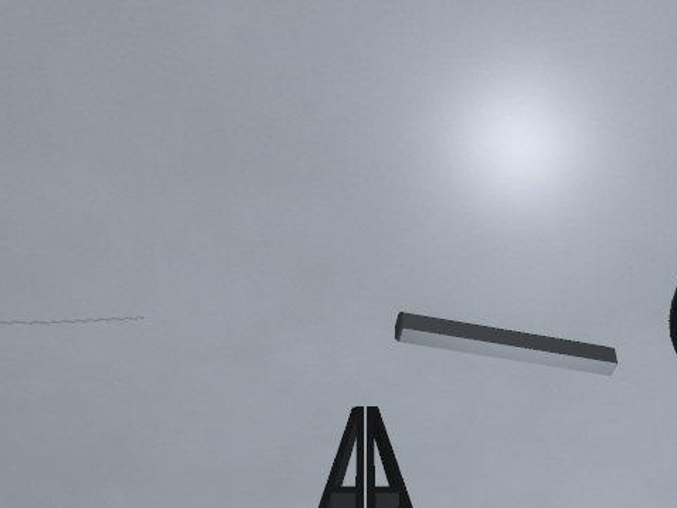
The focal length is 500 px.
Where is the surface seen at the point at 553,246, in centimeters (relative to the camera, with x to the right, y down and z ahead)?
(6.0, -0.2, 13.6)

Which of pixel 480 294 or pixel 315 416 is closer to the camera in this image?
pixel 480 294

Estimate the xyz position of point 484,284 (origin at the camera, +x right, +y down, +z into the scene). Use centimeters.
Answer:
(4.2, 0.9, 14.2)

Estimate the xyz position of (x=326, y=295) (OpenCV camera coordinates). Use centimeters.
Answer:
(-0.3, 1.2, 14.5)

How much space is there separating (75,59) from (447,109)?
87 mm

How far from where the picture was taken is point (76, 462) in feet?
0.581

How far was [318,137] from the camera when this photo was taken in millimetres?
124

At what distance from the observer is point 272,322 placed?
14.9cm

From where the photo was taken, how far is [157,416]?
0.549 feet

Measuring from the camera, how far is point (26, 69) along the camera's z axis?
0.391 ft

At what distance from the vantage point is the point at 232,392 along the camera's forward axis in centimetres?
16.2

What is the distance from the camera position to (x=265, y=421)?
0.549ft

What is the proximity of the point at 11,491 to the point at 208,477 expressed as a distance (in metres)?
0.070

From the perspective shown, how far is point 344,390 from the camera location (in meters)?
0.161

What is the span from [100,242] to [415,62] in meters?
0.095

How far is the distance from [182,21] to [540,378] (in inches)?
5.62

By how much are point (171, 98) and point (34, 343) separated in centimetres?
8.8

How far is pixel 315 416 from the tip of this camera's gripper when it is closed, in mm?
37

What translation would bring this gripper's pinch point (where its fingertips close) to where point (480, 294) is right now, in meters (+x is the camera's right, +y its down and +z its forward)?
(0.034, -0.032, 0.009)

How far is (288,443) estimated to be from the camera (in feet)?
0.564
